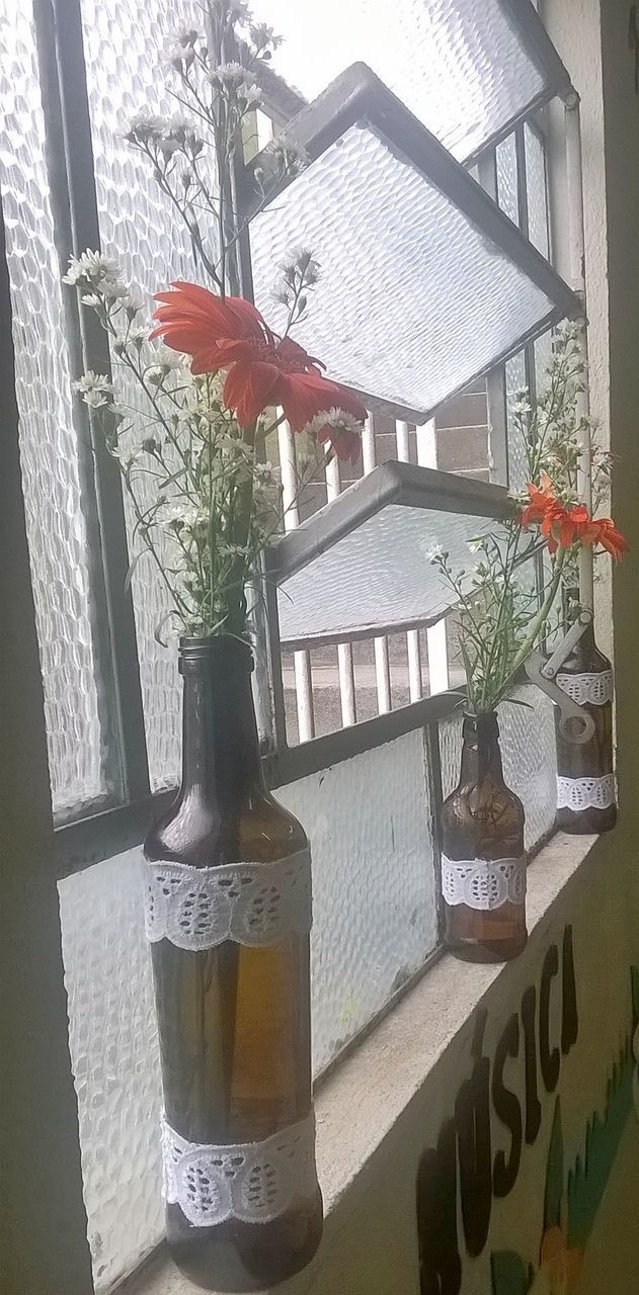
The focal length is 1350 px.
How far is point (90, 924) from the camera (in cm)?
62.5
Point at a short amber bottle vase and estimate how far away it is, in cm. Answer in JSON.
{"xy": [482, 851], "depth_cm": 92.1}
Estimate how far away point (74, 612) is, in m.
0.623
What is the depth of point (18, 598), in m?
0.529
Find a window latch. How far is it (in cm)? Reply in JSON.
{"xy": [551, 688], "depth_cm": 109.8}
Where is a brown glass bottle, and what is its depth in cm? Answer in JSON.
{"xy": [234, 983], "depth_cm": 59.8}
